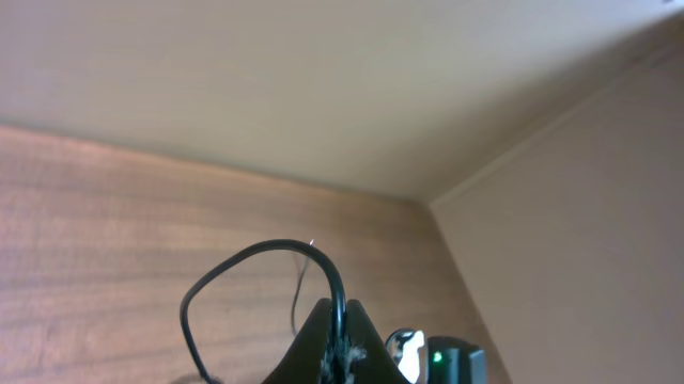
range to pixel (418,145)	82.3 centimeters.
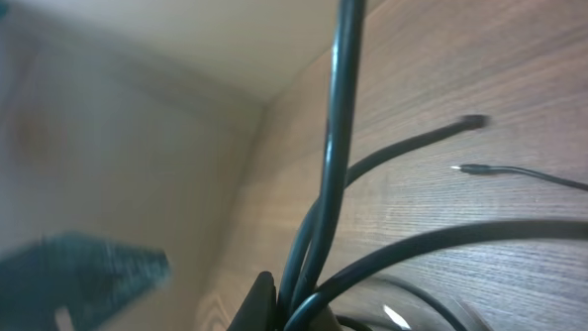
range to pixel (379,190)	35.2 centimeters.
